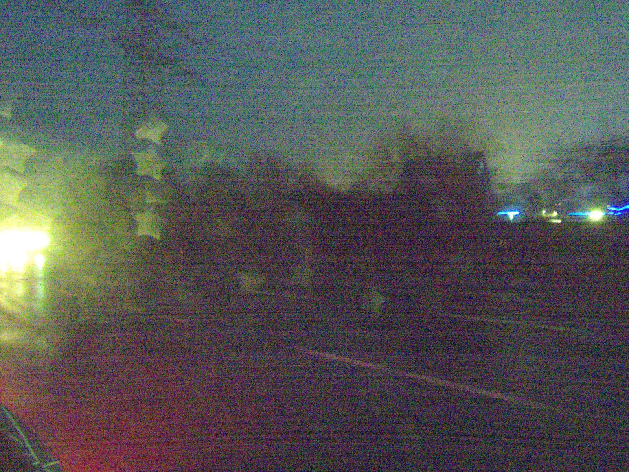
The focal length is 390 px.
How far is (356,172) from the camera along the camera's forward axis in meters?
28.3

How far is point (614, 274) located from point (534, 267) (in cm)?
474

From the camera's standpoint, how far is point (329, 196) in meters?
29.2

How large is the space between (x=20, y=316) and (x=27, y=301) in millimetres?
3050

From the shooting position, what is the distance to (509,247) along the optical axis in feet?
70.5

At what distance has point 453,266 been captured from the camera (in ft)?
72.1

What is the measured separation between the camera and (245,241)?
3474cm

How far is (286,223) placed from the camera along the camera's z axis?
1293 inches

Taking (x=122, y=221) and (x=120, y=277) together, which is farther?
(x=122, y=221)

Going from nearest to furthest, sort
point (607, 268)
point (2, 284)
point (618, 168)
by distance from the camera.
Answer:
point (2, 284) < point (607, 268) < point (618, 168)

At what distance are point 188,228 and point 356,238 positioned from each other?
808 inches

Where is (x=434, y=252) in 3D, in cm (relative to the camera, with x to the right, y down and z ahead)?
(732, 96, 2362)

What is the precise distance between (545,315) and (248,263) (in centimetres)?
1810

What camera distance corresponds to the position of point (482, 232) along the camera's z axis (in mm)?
23335

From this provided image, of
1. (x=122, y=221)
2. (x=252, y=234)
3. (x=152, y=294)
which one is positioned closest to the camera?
(x=152, y=294)

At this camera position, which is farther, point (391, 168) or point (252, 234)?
point (252, 234)

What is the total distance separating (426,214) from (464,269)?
26.4ft

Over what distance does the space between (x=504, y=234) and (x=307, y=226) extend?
14.6m

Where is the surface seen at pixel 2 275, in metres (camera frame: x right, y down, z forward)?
(-16.07, 1.98, 20.94)

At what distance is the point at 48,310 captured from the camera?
9.13 metres

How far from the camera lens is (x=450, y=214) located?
23.5 metres

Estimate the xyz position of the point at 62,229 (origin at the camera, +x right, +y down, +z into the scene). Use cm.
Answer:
(-4212, -108, 6731)

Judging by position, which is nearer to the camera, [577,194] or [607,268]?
[607,268]
